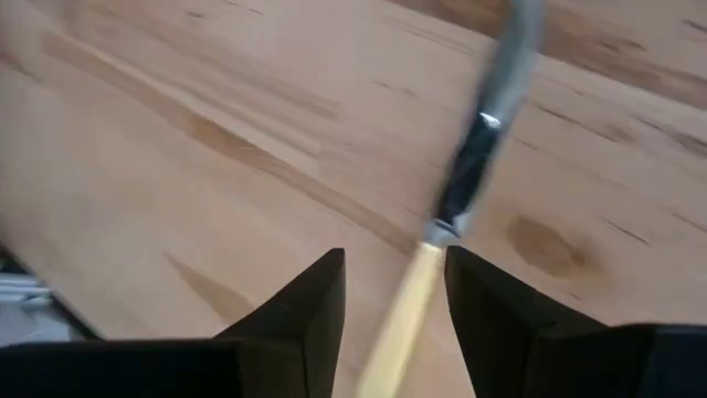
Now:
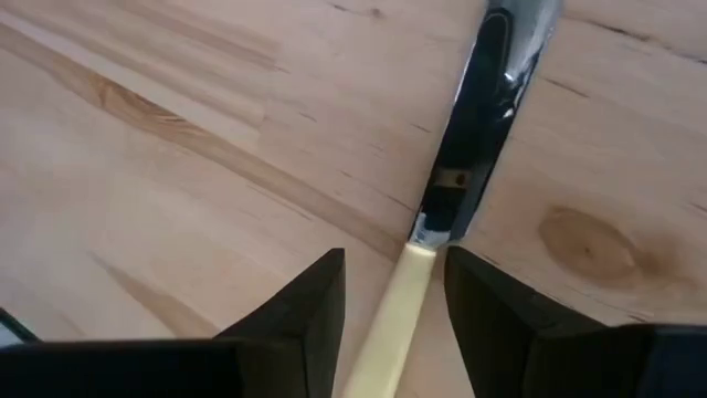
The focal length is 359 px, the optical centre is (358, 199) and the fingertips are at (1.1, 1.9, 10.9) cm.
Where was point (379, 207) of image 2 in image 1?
[401, 216]
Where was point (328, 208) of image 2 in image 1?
[364, 216]
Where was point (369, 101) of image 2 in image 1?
[401, 145]
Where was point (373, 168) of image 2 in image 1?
[399, 190]
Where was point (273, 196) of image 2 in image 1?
[325, 207]
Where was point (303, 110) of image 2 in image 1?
[353, 148]
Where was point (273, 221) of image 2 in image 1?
[323, 225]
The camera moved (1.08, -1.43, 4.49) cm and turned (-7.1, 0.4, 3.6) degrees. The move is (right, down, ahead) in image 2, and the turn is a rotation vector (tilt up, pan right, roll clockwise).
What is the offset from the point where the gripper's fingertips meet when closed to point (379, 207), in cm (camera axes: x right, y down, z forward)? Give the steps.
Same point in image 1: (401, 216)
Lens distortion: small
Without the rotation = (401, 216) rotated by (7.1, -0.4, -3.6) degrees = (398, 169)
Parallax in y = 169 - 207 = -38 px
Pixels from centre = 169 - 199 = -30 px
Depth = (focal length * move down - pixels from centre * move ahead) / parallax = (359 * (-1.43) - (-30) * 4.49) / (-38) = (-513.37 - (-134.7)) / (-38) = -378.67 / (-38) = 10.0 cm
Right of the camera = (x - centre x) * depth / focal length = (379 - 358) * 10.0 / 359 = 0.6 cm
Down from the camera = (y - centre y) * depth / focal length = (207 - 199) * 10.0 / 359 = 0.2 cm
From the fingertips = (right, down, depth) - fingertips = (0.6, 0.2, 10.0) - (1.1, 1.9, 10.9) = (-0.5, -1.7, -0.9) cm
Between the fingers? no
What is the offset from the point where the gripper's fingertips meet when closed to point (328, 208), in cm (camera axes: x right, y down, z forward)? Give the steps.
Same point in image 1: (364, 216)
Lens distortion: small
Without the rotation = (364, 216) rotated by (7.1, -0.4, -3.6) degrees = (361, 171)
Parallax in y = 171 - 208 = -37 px
Pixels from centre = 171 - 199 = -28 px
Depth = (focal length * move down - pixels from centre * move ahead) / parallax = (359 * (-1.43) - (-28) * 4.49) / (-37) = (-513.37 - (-125.72)) / (-37) = -387.65 / (-37) = 10.5 cm
Right of the camera = (x - centre x) * depth / focal length = (328 - 358) * 10.5 / 359 = -0.9 cm
Down from the camera = (y - centre y) * depth / focal length = (208 - 199) * 10.5 / 359 = 0.3 cm
From the fingertips = (right, down, depth) - fingertips = (-0.9, 0.3, 10.5) - (1.1, 1.9, 10.9) = (-2.0, -1.6, -0.4) cm
Between the fingers? maybe
